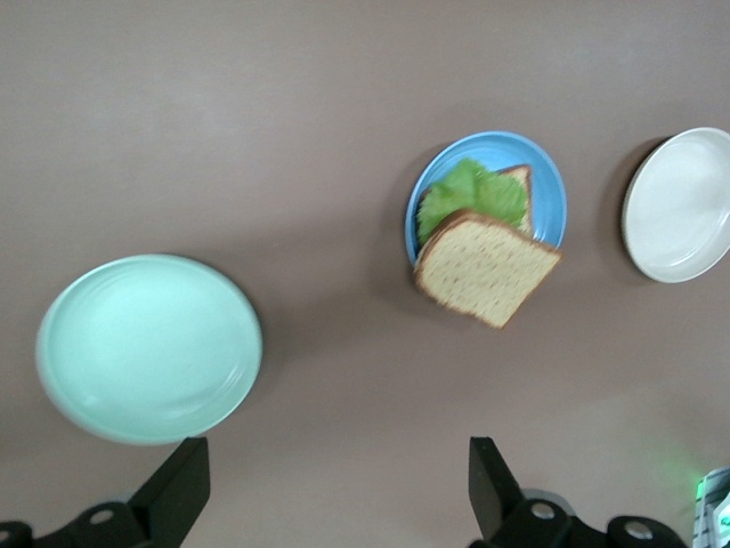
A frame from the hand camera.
In gripper-forward terms, how far away is the blue plate near (x=148, y=348) from the tips? Give it in inches. Answer: 11.3
how much to move the arm left or right and up or down so it lines up with the bread slice near (x=480, y=267)
Give it in inches. Positive means right and down. Answer: 5.0, -1.9
Distance the end effector must still advance to draw even with the bread slice near (x=480, y=267)? Give it in inches. Answer: 12.2
By how much, and which way, is the blue plate near (x=148, y=348) off to the side of the gripper? Give it in inches. Count right as positive. Answer: -8.5
